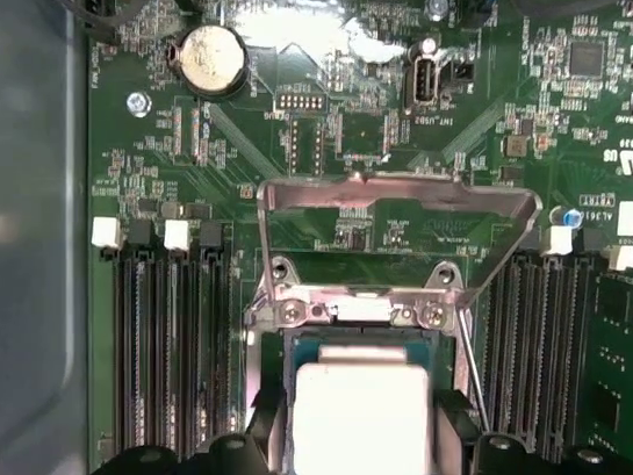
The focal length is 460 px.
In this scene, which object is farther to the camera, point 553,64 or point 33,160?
point 553,64

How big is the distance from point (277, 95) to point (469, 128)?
0.07 meters

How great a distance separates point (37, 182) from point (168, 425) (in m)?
0.09

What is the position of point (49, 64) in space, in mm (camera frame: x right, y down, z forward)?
(-77, -50, 131)

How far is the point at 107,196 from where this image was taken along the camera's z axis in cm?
15.2

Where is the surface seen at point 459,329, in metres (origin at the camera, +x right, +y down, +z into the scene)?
(0.049, 0.032, 0.158)

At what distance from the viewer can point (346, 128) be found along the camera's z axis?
152mm

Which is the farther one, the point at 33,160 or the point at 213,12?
the point at 213,12

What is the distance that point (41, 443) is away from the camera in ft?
0.45

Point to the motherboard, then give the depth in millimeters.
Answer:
[340, 117], 152 millimeters

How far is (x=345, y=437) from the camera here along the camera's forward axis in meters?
0.14

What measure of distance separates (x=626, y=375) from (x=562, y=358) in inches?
0.87

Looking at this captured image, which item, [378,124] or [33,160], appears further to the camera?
[378,124]

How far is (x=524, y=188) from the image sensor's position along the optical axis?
156 mm

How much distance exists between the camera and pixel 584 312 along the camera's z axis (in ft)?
0.51

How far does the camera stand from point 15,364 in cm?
12.3

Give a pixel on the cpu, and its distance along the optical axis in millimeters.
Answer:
(358, 419), 143 millimeters

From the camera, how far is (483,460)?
0.10m

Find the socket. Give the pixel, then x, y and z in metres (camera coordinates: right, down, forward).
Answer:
(358, 312), at (0.014, 0.025, 0.152)

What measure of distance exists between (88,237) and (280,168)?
0.07 metres
